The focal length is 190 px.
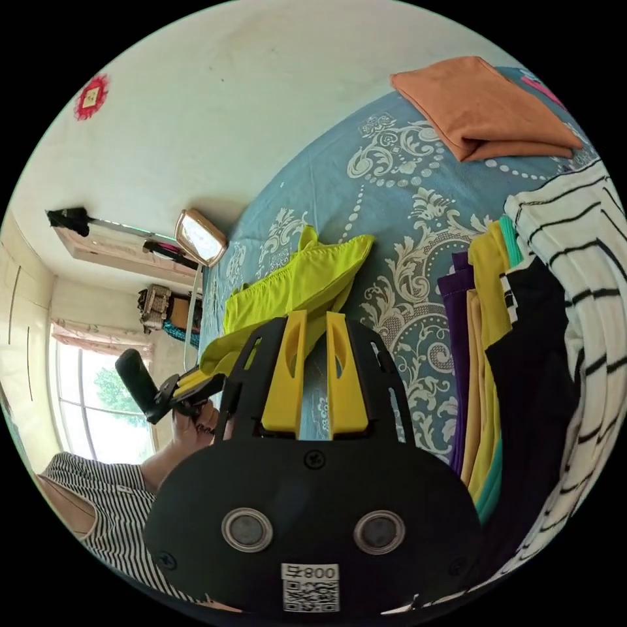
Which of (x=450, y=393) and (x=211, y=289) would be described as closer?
(x=450, y=393)

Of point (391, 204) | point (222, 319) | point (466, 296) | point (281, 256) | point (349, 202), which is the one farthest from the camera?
point (222, 319)

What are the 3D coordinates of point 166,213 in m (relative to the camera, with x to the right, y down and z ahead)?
(-1.286, -0.909, 1.103)

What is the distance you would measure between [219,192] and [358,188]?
1.113m

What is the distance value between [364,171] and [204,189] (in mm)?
1172

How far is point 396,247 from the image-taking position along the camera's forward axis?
0.345 metres

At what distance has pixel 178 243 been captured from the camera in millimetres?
1416

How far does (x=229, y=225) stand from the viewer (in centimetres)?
136.5

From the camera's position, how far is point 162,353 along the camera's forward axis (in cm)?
338.8

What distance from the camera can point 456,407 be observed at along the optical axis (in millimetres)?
223

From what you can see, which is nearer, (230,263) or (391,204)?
(391,204)

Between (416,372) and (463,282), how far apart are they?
16.7cm

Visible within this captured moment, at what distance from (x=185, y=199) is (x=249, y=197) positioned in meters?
0.531

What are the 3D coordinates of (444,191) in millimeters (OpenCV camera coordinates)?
(263, -266, 272)

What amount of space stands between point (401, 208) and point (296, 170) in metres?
0.680

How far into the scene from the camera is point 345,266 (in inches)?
16.07

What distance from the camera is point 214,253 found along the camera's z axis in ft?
4.757

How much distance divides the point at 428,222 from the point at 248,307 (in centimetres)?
73.9

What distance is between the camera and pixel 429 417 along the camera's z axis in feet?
0.819

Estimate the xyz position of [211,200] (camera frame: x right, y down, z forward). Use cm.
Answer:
(-78.6, -89.0, 107.5)

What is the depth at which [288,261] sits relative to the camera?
630 mm

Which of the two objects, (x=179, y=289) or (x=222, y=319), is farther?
(x=179, y=289)

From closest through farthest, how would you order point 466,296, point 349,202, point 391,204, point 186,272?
point 466,296
point 391,204
point 349,202
point 186,272
